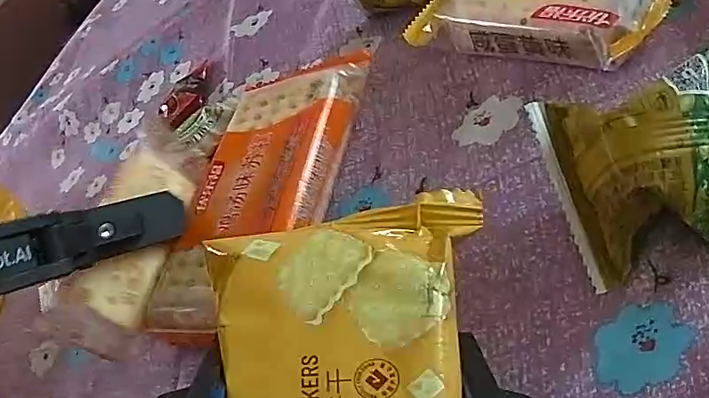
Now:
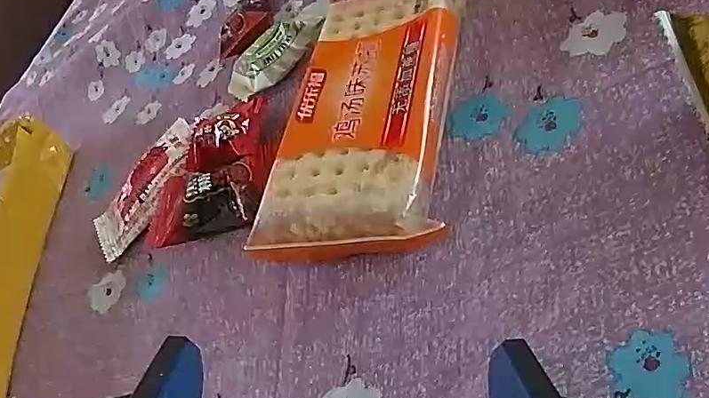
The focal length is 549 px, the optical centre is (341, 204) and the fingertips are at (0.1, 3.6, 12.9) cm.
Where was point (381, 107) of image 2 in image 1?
[258, 202]
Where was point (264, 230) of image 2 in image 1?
[155, 316]
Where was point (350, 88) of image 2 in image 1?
[238, 182]
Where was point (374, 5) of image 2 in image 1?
[277, 94]
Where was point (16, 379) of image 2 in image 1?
out of view
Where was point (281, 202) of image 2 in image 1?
[170, 290]
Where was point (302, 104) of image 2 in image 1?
[200, 196]
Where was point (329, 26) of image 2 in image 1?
[238, 115]
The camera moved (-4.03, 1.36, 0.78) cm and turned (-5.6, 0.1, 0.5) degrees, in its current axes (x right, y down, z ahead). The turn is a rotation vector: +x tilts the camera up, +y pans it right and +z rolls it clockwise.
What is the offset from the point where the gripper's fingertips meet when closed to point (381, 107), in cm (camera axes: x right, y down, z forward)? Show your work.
Match in image 1: (258, 202)
Lens distortion: small
With the camera's turn undone = (258, 202) rotated by (5.6, -0.1, -0.5) degrees = (256, 149)
Parallax in x = 256 − 381 = -125 px
Pixels from centre = 256 − 341 = -85 px
Depth = (focal length × move right − pixels from centre × move ahead) ÷ parallax = (549 × (-4.03) − (-85) × 0.78) ÷ (-125) = (-2212.47 − (-66.3)) ÷ (-125) = -2146.17 ÷ (-125) = 17.2 cm
Right of the camera = (x − centre x) × depth ÷ focal length = (381 − 341) × 17.2 ÷ 549 = 1.3 cm
Down from the camera = (y − centre y) × depth ÷ focal length = (107 − 204) × 17.2 ÷ 549 = -3.0 cm
From the fingertips = (right, down, depth) − fingertips = (1.3, -3.0, 17.2) − (0.1, 3.6, 12.9) = (1.2, -6.6, 4.3) cm
Between the fingers? no
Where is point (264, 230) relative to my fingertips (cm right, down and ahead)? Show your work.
Match in image 1: (155, 316)
Lens distortion: too large to triangulate
Depth by eye ≈ 18.3 cm
Right of the camera = (x − centre x) × depth ÷ focal length = (264 − 341) × 18.3 ÷ 549 = -2.6 cm
Down from the camera = (y − centre y) × depth ÷ focal length = (230 − 204) × 18.3 ÷ 549 = 0.9 cm
From the fingertips = (right, down, depth) − fingertips = (-2.6, 0.9, 18.3) − (0.1, 3.6, 12.9) = (-2.7, -2.7, 5.4) cm
Between the fingers? no
